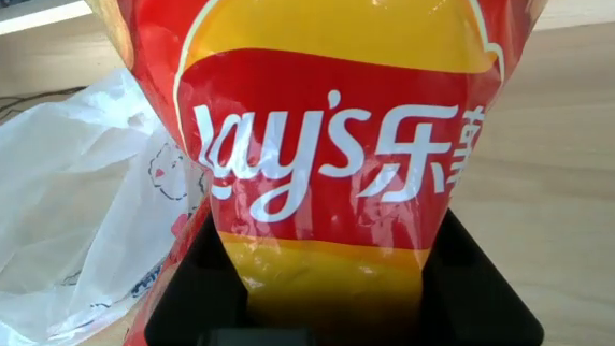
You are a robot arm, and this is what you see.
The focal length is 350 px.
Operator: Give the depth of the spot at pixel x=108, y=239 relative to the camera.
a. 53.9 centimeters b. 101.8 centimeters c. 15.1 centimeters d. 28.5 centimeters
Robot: d
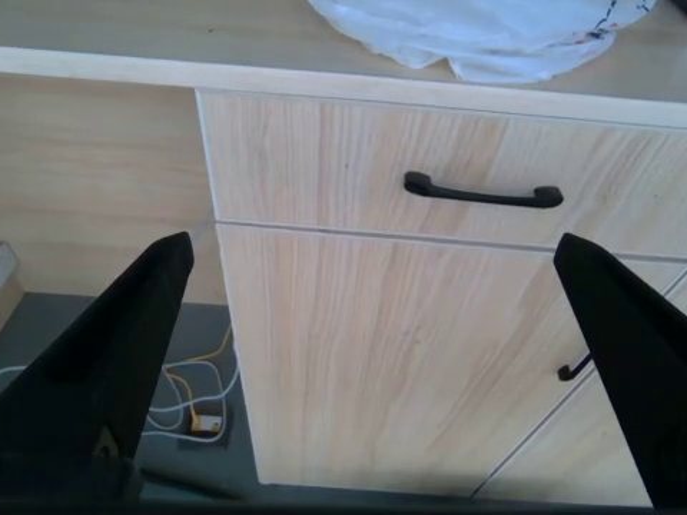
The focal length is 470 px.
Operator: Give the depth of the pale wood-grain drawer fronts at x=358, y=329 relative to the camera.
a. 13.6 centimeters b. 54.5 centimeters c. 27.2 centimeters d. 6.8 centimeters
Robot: b
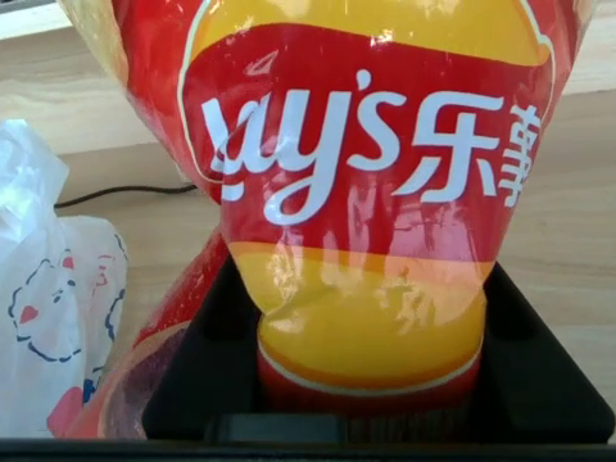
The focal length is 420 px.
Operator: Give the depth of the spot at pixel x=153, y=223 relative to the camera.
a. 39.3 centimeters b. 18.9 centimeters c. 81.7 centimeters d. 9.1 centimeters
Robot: a
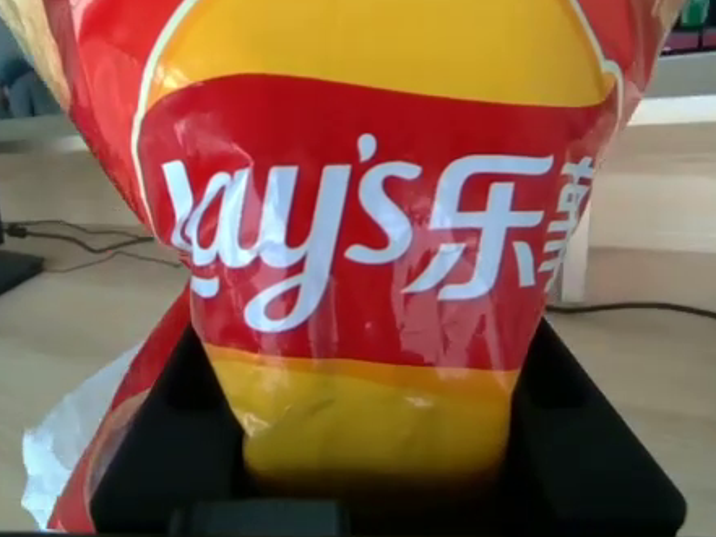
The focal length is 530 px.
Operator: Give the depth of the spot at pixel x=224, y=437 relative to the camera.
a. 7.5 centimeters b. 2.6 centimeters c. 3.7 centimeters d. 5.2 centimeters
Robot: a
